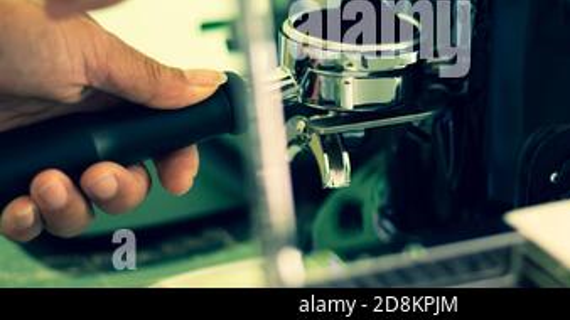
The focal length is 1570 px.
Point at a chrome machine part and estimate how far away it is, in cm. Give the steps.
Pixel: (348, 71)
Edge pixels: (280, 63), (412, 78)
Apparent span = sqrt((412 - 280)**2 + (78 - 63)**2) = 133 px
True span ~ 6.8 cm
Depth = focal length * true span / apparent span = 1570 * 6.8 / 133 = 80.3 cm
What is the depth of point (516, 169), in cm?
84.6
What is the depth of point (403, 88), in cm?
82.1
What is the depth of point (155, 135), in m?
0.801
